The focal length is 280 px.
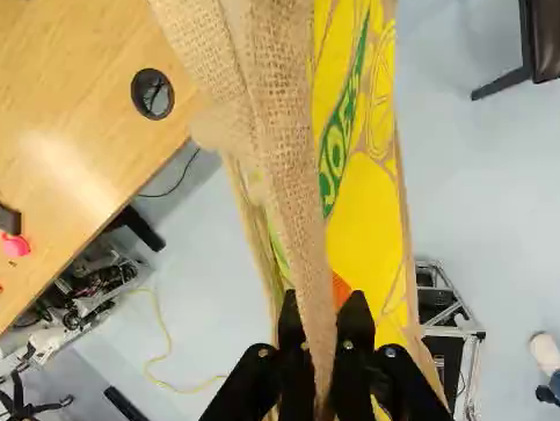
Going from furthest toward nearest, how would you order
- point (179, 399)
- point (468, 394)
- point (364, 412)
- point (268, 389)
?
point (179, 399) > point (468, 394) > point (268, 389) > point (364, 412)

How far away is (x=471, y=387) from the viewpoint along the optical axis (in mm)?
706

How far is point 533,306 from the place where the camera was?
3.637 feet

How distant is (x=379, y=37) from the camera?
0.227 meters

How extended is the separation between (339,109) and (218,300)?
154.3 centimetres

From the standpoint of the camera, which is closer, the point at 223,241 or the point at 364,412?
the point at 364,412

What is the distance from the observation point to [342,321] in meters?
0.131

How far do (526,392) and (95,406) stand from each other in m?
2.778

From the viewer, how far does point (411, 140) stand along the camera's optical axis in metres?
1.133

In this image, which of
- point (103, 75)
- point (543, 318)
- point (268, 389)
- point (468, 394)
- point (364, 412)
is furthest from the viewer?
point (543, 318)

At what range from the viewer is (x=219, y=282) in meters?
1.541

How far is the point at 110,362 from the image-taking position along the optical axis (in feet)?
6.275

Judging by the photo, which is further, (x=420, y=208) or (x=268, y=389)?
(x=420, y=208)

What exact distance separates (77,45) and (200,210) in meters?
0.907

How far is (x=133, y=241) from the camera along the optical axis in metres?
1.626

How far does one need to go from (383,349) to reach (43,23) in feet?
2.791

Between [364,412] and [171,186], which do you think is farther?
[171,186]

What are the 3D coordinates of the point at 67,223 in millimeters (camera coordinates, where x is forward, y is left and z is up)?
(746, 501, -35)

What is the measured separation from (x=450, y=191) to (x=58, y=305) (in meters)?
1.741

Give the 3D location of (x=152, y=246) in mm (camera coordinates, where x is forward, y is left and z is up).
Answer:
(1563, 655, -196)

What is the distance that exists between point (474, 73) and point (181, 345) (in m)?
2.031

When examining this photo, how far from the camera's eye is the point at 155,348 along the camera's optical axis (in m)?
1.776

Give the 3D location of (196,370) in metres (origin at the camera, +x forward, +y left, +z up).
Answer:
(1.737, 0.511, -0.994)
